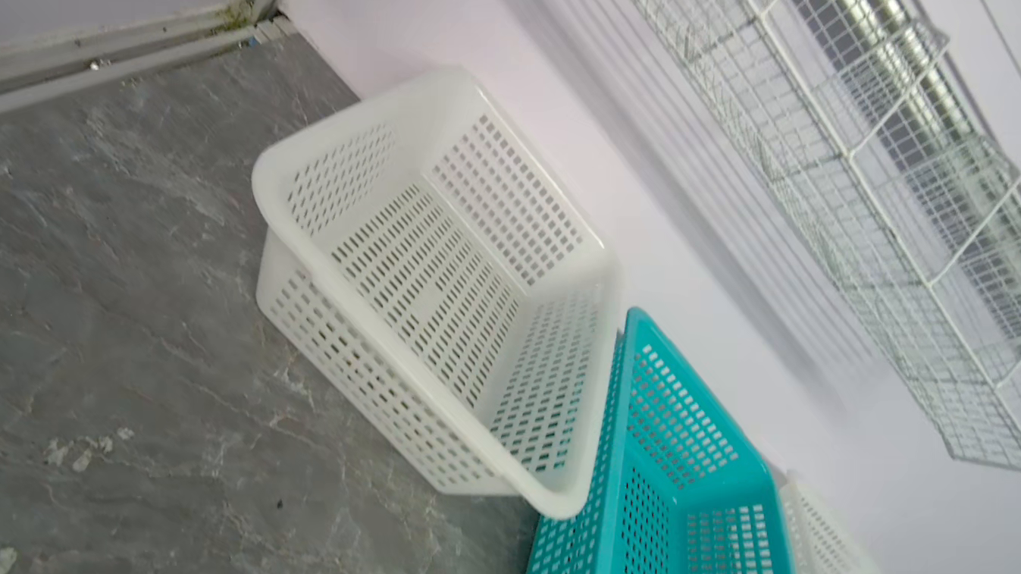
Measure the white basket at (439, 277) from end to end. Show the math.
Physical span ~ 26.3 cm
Edge pixels: (309, 127), (594, 456)
Span in the image = sqrt((594 - 309)**2 + (456 - 127)**2) = 435 px
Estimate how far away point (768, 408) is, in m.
0.66
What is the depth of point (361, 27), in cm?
54.8
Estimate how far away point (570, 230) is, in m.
0.55
